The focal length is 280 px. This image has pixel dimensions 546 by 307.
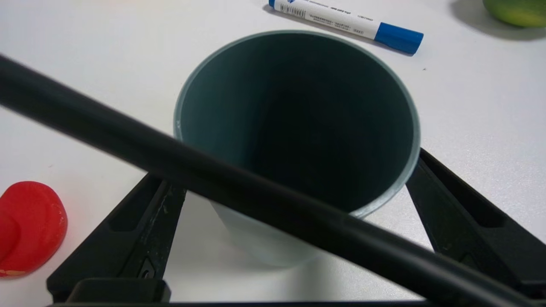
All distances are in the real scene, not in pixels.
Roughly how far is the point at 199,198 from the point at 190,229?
0.066 ft

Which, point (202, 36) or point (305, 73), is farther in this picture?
point (202, 36)

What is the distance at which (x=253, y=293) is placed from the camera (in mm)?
151

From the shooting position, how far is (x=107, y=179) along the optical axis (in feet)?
0.60

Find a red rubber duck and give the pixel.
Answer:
[30,226]

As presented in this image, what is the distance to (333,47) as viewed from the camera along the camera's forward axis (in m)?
0.10

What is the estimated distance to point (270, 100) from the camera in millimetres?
121

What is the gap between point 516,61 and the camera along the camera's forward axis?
0.24 m

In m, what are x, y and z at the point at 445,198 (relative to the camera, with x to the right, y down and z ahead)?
(0.056, 0.014, 0.088)

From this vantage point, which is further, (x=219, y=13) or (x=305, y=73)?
(x=219, y=13)

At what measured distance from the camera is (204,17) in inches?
10.36

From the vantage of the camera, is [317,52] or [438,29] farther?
[438,29]

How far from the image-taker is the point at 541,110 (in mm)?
212

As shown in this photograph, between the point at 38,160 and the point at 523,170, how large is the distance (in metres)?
0.34

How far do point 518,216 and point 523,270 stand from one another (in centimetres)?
14.6

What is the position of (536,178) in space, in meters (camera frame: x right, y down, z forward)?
(0.179, 0.016, 0.185)

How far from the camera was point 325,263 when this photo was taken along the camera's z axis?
0.520 feet

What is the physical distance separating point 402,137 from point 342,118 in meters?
0.04
